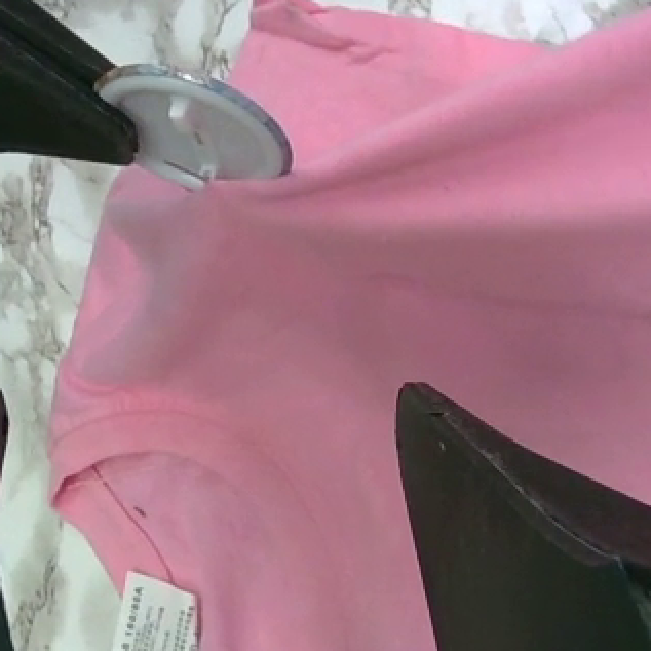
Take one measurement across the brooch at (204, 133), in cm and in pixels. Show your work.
Physical size ~ 3.5 cm
Edge pixels: (125, 115), (289, 154)
Size in pixels = sqrt((289 - 125)**2 + (154 - 115)**2) = 169 px
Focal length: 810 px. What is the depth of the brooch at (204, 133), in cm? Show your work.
Depth = focal length * physical size / size in pixels = 810 * 3.5 / 169 = 16.8 cm
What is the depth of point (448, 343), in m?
0.264
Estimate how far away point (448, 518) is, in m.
0.113
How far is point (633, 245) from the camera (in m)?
0.236
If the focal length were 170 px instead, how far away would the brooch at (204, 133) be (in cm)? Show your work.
Depth = focal length * physical size / size in pixels = 170 * 3.5 / 169 = 3.5 cm
